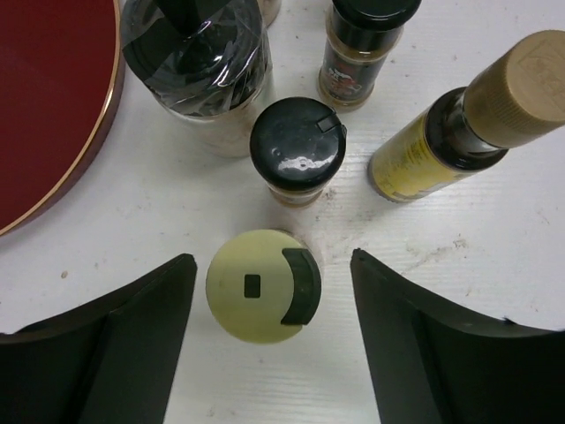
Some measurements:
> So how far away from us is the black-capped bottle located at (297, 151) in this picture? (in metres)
0.145 metres
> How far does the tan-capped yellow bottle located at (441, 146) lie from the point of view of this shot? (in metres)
0.142 metres
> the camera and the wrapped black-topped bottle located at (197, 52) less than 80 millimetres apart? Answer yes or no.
No
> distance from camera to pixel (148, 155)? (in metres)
0.254 metres
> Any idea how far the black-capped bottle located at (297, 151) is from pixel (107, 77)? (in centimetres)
18.9 centimetres
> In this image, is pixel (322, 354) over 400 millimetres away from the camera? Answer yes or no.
No
